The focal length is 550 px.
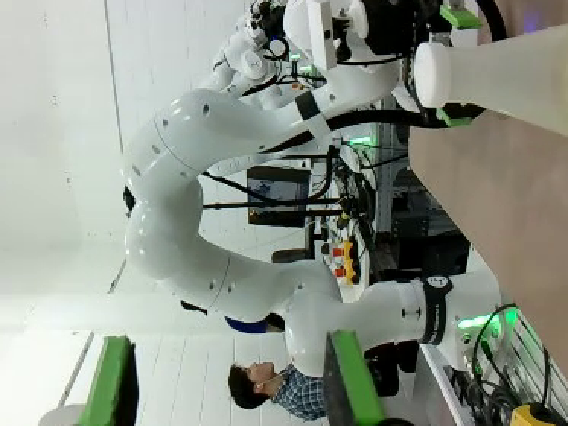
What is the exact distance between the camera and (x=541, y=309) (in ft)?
1.817

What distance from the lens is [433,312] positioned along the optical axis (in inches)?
36.63

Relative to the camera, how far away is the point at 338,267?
2.258 metres

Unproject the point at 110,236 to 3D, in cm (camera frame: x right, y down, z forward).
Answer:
(-152.5, 20.9, 466.2)

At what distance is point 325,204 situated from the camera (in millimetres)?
2848

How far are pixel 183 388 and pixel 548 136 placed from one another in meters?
2.653

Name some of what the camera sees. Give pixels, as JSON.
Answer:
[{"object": "flask", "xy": [518, 81]}]

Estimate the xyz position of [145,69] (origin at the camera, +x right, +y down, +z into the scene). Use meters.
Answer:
(-1.099, -1.168, 4.218)

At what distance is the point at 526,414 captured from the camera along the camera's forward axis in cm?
72.4

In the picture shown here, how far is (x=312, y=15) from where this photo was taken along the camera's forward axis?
1.723 ft

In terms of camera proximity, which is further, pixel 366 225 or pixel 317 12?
pixel 366 225

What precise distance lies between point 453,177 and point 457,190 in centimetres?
2.6

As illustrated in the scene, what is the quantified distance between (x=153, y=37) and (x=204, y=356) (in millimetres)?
2542

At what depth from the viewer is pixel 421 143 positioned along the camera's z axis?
98.2 centimetres

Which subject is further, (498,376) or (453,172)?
(498,376)

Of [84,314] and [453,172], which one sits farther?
[84,314]

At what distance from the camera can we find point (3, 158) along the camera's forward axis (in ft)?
13.811

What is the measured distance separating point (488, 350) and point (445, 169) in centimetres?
34.5
